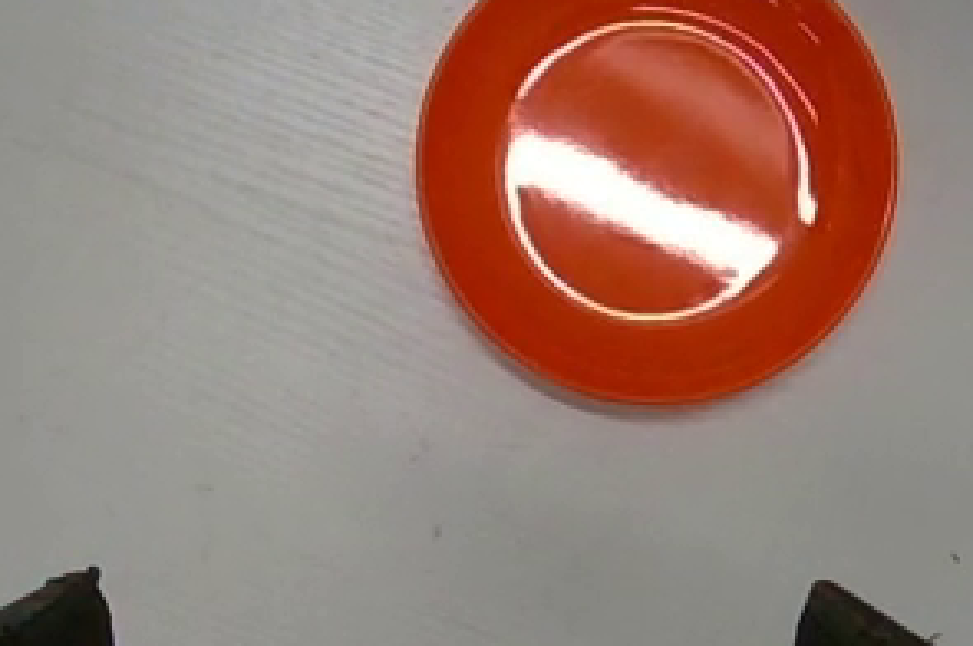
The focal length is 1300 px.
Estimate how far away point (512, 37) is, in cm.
41.4
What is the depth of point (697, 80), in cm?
41.7
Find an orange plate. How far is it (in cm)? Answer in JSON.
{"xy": [658, 140], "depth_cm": 41.7}
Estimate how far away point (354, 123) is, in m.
0.42
